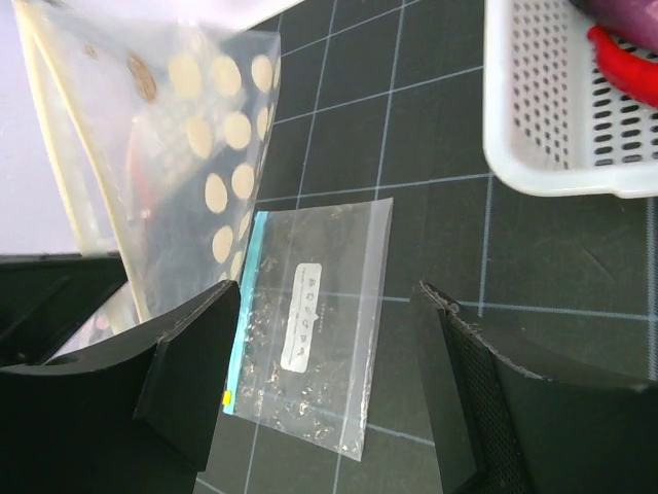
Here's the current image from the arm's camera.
Distance from camera: which is greater, the spot at pixel x=515, y=46 or the spot at pixel x=363, y=278?
Options: the spot at pixel x=515, y=46 | the spot at pixel x=363, y=278
Answer: the spot at pixel x=363, y=278
How far is the spot at pixel x=363, y=278 away from the spot at pixel x=556, y=115?
Options: 30 cm | 20 cm
Answer: 20 cm
Which has the larger depth value, the spot at pixel x=298, y=325 or the spot at pixel x=197, y=404?
Options: the spot at pixel x=197, y=404 | the spot at pixel x=298, y=325
Answer: the spot at pixel x=298, y=325
Please tell me the depth of the spot at pixel x=309, y=362 as seen from the camera.
Options: 25 cm | 39 cm | 11 cm | 16 cm
Answer: 39 cm
